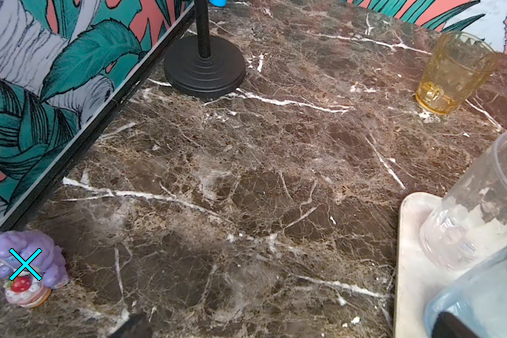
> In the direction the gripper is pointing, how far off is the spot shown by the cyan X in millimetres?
Around 111 millimeters forward.
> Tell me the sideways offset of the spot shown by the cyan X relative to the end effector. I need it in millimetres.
197 millimeters to the left, roughly.
